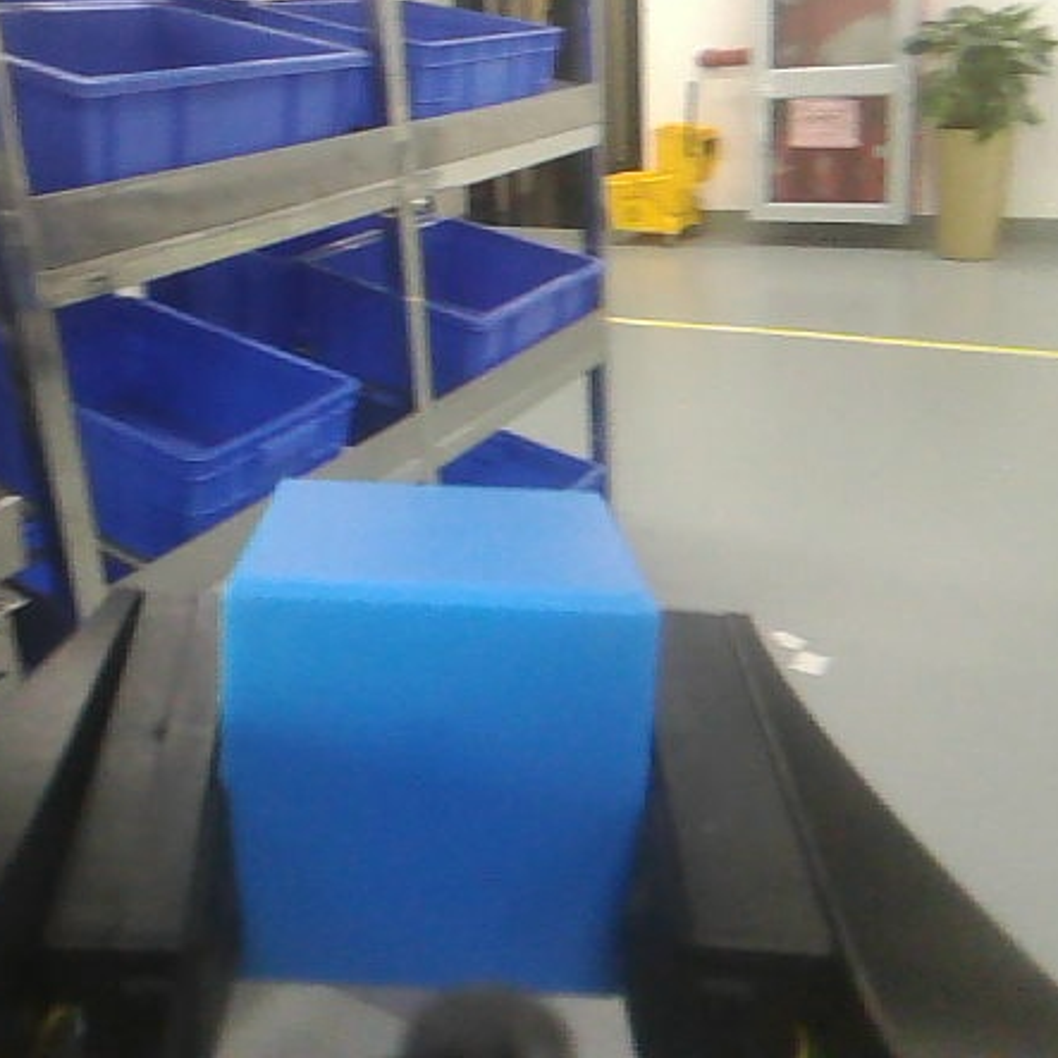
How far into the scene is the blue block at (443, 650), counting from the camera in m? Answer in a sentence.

The estimated depth of the blue block at (443, 650) from the camera is 0.089 metres.

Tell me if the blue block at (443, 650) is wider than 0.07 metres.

No.

